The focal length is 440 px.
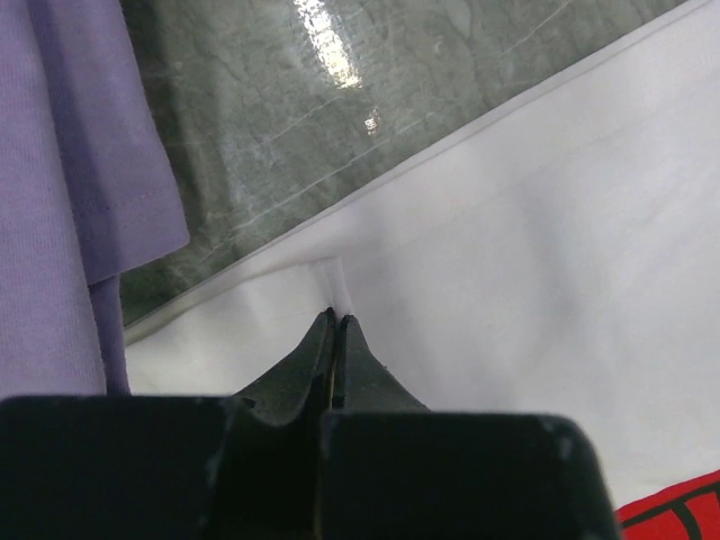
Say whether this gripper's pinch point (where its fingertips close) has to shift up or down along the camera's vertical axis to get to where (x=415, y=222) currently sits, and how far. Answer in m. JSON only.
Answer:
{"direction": "up", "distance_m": 0.038}

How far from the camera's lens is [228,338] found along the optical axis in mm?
188

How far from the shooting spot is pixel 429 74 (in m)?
0.16

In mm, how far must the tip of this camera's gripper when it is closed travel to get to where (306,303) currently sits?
40

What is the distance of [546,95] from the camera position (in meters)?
0.17

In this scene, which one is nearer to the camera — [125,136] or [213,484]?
[213,484]

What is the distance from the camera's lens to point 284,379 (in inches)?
3.52

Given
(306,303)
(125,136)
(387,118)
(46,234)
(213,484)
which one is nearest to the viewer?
(213,484)

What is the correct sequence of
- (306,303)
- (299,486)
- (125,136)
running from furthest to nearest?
(306,303) > (125,136) > (299,486)

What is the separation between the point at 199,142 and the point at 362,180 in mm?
63

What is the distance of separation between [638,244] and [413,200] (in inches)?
4.00

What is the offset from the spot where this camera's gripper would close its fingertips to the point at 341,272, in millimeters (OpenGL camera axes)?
(-1, 18, -33)

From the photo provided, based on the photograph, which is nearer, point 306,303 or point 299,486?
point 299,486

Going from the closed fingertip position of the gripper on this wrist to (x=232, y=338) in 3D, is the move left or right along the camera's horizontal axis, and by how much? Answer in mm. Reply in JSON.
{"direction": "left", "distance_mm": 48}

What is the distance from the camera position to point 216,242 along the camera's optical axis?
176 mm

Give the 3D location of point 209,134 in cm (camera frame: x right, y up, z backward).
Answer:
(-5.5, 5.1, -16.3)

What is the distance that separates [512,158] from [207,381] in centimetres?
15.9

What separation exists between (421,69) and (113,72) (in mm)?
101

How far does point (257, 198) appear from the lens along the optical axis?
0.563 ft

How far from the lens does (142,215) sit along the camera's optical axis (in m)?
0.13

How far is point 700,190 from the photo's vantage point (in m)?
0.18

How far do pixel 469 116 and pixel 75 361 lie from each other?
151 mm

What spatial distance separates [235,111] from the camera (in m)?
0.16

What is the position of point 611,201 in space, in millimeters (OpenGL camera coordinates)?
(105, 30, -182)

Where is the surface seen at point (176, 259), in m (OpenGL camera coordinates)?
(-0.074, 0.006, -0.177)

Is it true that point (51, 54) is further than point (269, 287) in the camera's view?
No

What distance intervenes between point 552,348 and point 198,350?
0.522 feet
